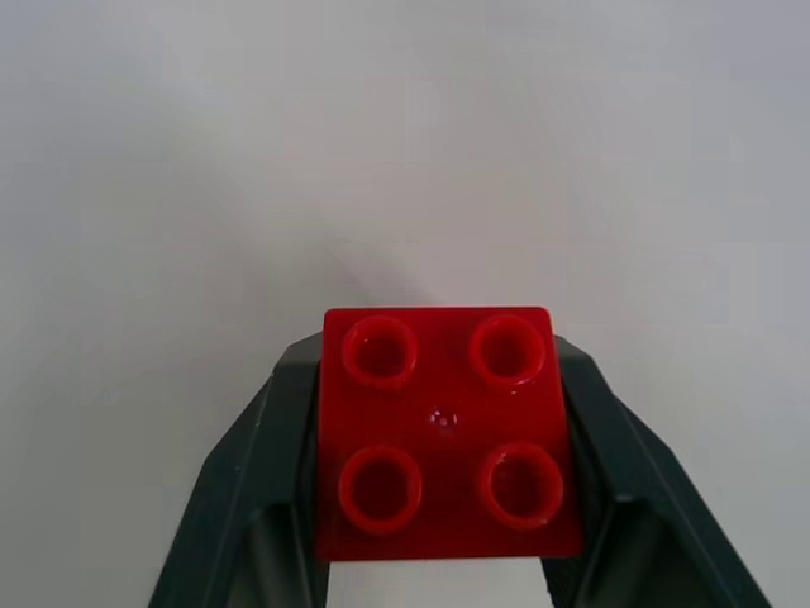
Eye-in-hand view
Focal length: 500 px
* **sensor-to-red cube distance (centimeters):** 6.5
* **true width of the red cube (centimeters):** 3.3
